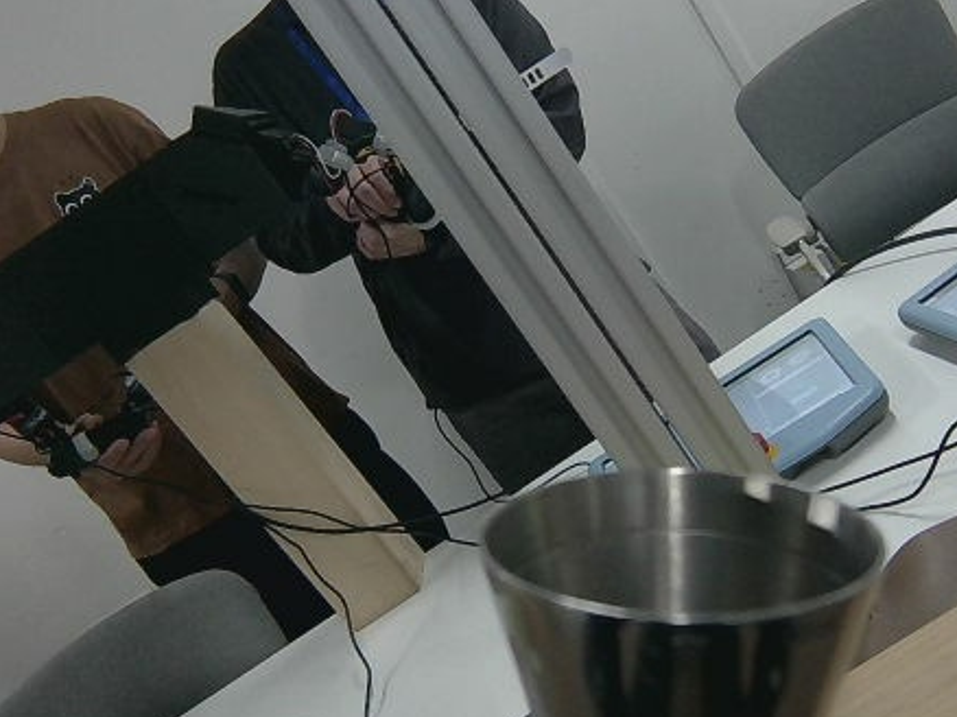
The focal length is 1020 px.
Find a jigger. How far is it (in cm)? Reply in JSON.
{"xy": [704, 715], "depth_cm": 15.2}
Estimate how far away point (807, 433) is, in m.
0.877
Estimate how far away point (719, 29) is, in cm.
233.6
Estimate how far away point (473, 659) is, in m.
0.956
